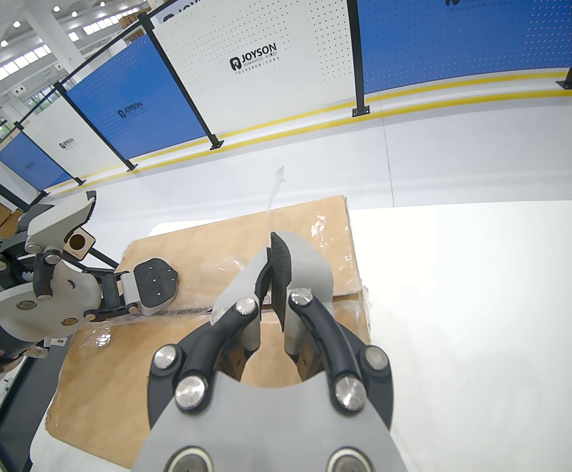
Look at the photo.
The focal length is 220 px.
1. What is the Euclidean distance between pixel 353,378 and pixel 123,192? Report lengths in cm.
287 cm.
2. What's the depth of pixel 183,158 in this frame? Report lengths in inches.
90 in.
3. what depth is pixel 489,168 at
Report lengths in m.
1.07 m.
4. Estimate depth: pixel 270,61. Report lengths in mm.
1620 mm.
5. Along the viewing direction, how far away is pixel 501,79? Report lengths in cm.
138 cm.
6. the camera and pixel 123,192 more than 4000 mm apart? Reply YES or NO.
NO.
